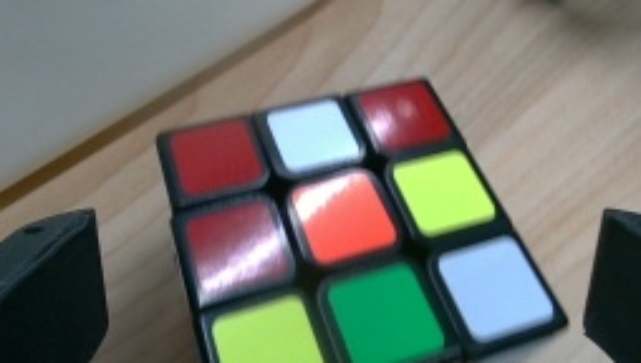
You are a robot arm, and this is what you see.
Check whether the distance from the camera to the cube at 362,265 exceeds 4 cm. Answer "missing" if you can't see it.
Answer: Yes.
